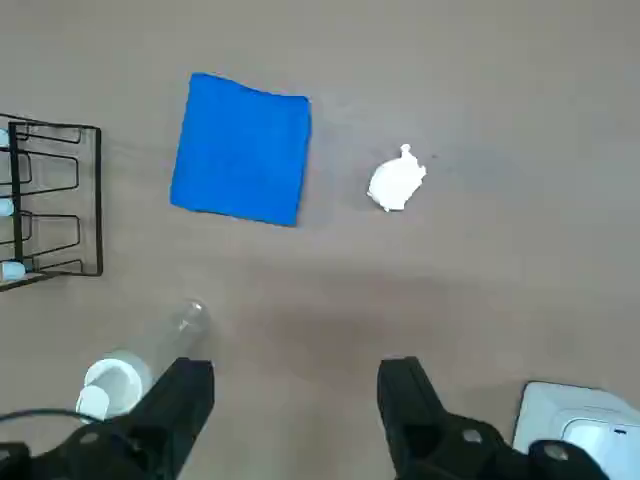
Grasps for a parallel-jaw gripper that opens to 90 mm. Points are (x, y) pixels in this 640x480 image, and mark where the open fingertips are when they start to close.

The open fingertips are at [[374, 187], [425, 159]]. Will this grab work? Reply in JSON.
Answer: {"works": false, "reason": "finger_hits_object"}

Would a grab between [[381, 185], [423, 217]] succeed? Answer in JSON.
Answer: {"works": false, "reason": "finger_hits_object"}

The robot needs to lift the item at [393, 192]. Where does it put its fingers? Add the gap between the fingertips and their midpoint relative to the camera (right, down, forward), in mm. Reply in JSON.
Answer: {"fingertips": [[376, 160], [414, 197]], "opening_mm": 78, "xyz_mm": [106, -96, 570]}

